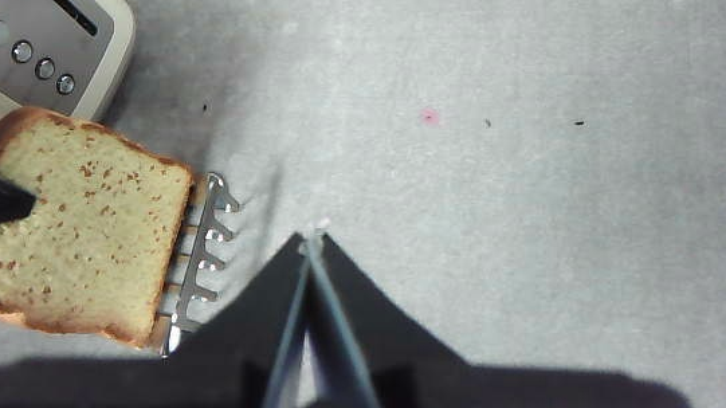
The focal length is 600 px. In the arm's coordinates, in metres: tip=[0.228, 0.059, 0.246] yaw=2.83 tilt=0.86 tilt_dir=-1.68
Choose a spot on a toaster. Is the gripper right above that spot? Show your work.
Toaster: at (2, 20)
Going straight down, the gripper lands at: (413, 356)
Offset right in the image ~ -0.198 m
Offset up in the image ~ 0.160 m
Image right, in the arm's axes = (cos(yaw), sin(yaw)) = (cos(2.83), sin(2.83)) = (-0.952, 0.307)
Image up, in the arm's axes = (-sin(yaw), cos(yaw)) = (-0.307, -0.952)
Move = offset right * image right + offset up * image up = -0.198 * (-0.952, 0.307) + 0.160 * (-0.307, -0.952) = (0.139, -0.213) m
Goal = tip + move = (0.228, 0.059) + (0.139, -0.213) = (0.367, -0.154) m
Length of the move = sqrt(0.139**2 + (-0.213)**2) = 0.254 m
Lined up (within 0.02 m)? 0.254 >= 0.02, so no
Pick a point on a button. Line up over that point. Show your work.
Button: at (22, 51)
Going straight down, the gripper lands at: (413, 356)
Offset right in the image ~ -0.200 m
Offset up in the image ~ 0.155 m
Image right, in the arm's axes = (cos(yaw), sin(yaw)) = (cos(2.83), sin(2.83)) = (-0.952, 0.307)
Image up, in the arm's axes = (-sin(yaw), cos(yaw)) = (-0.307, -0.952)
Move = offset right * image right + offset up * image up = -0.200 * (-0.952, 0.307) + 0.155 * (-0.307, -0.952) = (0.143, -0.209) m
Goal = tip + move = (0.228, 0.059) + (0.143, -0.209) = (0.371, -0.150) m
Length of the move = sqrt(0.143**2 + (-0.209)**2) = 0.253 m
Lined up before the move (within 0.02 m)? 0.253 >= 0.02, so no
